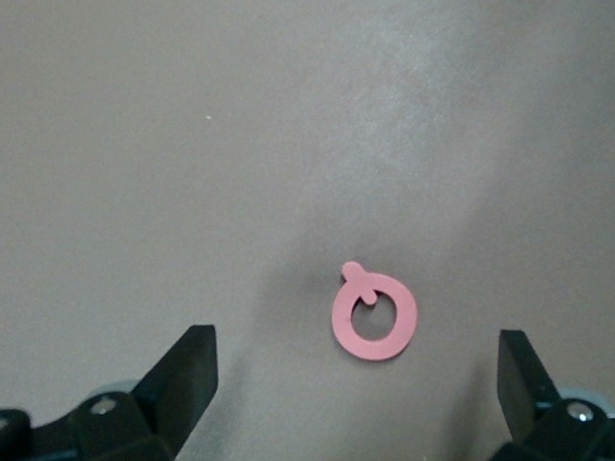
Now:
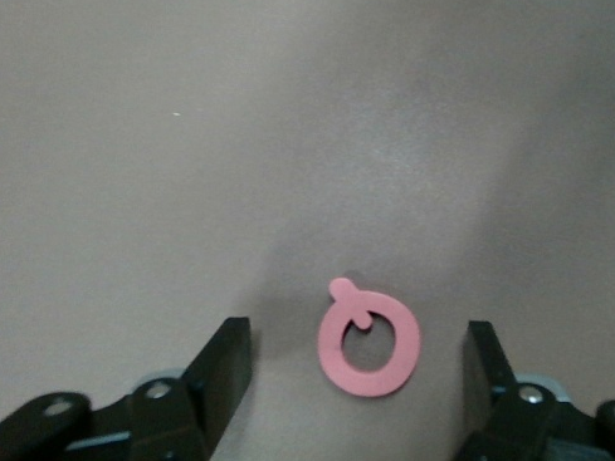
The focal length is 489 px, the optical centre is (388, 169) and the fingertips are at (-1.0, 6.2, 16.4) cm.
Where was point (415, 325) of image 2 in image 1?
[413, 303]
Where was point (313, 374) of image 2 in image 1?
[325, 342]
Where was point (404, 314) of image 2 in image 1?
[404, 293]
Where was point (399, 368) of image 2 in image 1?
[399, 337]
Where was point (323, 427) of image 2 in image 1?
[333, 386]
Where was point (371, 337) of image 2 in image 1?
[375, 311]
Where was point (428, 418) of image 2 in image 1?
[421, 380]
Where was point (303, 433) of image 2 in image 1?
[316, 391]
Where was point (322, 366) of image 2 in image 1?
[334, 333]
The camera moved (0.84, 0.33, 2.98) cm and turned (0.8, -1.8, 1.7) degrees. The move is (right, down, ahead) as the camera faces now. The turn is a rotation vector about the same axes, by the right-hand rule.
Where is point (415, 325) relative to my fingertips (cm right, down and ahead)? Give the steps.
Same point in image 1: (413, 303)
Lens distortion: small
Without the rotation = (413, 303) rotated by (-0.8, 1.8, -1.7) degrees = (433, 310)
Parallax in x = 433 − 415 = 18 px
Pixels from centre = 433 − 388 = 45 px
Depth = (focal length × move right − pixels from centre × move ahead) ÷ parallax = (489 × 0.84 − 45 × 2.98) ÷ 18 = (410.76 − 134.1) ÷ 18 = 276.66 ÷ 18 = 15.4 cm
Right of the camera = (x − centre x) × depth ÷ focal length = (415 − 388) × 15.4 ÷ 489 = 0.9 cm
Down from the camera = (y − centre y) × depth ÷ focal length = (325 − 169) × 15.4 ÷ 489 = 4.9 cm
Offset = (right, down, depth) − fingertips = (0.9, 4.9, 15.4) − (-1.0, 6.2, 16.4) = (1.9, -1.3, -1.0) cm
Would the fingertips close on that exact spot? maybe
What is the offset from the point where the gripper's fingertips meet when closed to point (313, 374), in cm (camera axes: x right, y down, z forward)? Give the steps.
Same point in image 1: (325, 342)
Lens distortion: small
Without the rotation = (325, 342) rotated by (-0.8, 1.8, -1.7) degrees = (346, 351)
Parallax in x = 346 − 313 = 33 px
Pixels from centre = 346 − 388 = -42 px
Depth = (focal length × move right − pixels from centre × move ahead) ÷ parallax = (489 × 0.84 − (-42) × 2.98) ÷ 33 = (410.76 − (-125.16)) ÷ 33 = 535.92 ÷ 33 = 16.2 cm
Right of the camera = (x − centre x) × depth ÷ focal length = (313 − 388) × 16.2 ÷ 489 = -2.5 cm
Down from the camera = (y − centre y) × depth ÷ focal length = (374 − 169) × 16.2 ÷ 489 = 6.8 cm
Offset = (right, down, depth) − fingertips = (-2.5, 6.8, 16.2) − (-1.0, 6.2, 16.4) = (-1.5, 0.6, -0.2) cm
Would the fingertips close on that exact spot? yes
